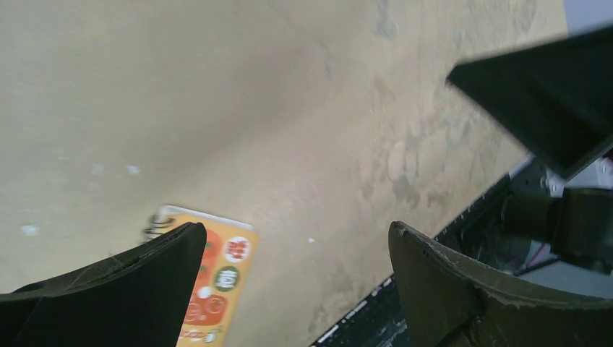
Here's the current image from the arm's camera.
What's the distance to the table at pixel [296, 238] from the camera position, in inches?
11.6

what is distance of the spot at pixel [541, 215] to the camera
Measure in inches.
14.7

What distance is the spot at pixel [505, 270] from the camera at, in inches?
17.6

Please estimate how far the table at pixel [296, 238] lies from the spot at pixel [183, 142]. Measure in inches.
5.2

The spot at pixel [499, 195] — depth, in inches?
16.8

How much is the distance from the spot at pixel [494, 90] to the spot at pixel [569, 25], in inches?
19.4

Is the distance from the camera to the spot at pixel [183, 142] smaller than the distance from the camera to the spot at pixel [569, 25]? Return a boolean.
true

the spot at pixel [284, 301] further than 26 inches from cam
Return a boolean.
false

